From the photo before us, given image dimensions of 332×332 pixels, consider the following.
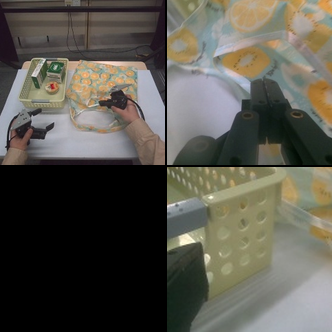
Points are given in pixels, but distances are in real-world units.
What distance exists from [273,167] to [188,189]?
16.1cm

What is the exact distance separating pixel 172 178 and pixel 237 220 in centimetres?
20.9

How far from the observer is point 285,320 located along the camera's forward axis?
179 mm

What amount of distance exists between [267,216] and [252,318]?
7.1 centimetres

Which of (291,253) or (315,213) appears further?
(315,213)

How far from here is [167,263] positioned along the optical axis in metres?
0.084

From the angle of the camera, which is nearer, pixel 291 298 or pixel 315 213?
pixel 291 298

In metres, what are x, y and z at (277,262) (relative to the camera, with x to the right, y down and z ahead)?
(0.025, 0.011, 0.226)

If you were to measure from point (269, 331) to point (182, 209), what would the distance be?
94mm

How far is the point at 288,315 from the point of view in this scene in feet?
0.597

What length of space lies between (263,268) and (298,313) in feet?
0.172

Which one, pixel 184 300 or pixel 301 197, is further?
pixel 301 197

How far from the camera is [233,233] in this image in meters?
0.176

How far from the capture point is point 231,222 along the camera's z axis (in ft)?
0.551

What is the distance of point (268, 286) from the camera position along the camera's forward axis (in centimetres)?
20.5

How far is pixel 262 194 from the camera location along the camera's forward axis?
0.171 meters

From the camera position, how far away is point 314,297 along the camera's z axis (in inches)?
7.57

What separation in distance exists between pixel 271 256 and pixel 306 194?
9.3 cm

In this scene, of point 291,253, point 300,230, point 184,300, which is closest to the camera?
point 184,300

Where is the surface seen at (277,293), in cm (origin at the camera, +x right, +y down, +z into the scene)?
(2.2, 3.3, 19.8)

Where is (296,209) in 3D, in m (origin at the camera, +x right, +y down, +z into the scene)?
(0.041, -0.035, 0.224)

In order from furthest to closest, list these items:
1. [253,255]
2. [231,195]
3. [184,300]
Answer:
[253,255] > [231,195] > [184,300]

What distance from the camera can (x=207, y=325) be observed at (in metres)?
0.183
